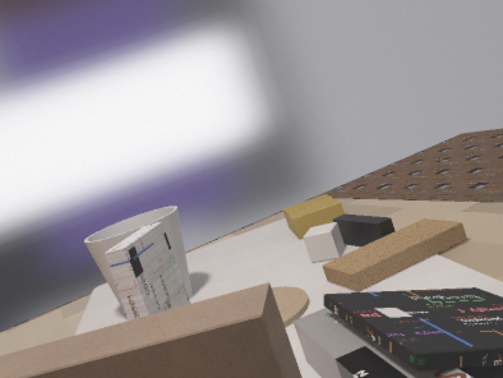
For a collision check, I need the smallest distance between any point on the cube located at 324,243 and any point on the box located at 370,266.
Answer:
1.5 inches
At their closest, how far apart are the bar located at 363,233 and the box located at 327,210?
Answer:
2.2 inches
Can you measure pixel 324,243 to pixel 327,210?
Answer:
4.1 inches
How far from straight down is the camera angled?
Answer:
82 deg
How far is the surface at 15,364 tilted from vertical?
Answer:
90 deg
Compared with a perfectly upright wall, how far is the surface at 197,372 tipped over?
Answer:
0 deg
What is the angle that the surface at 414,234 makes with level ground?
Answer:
0 deg
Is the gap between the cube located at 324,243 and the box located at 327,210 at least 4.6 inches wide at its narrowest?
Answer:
no
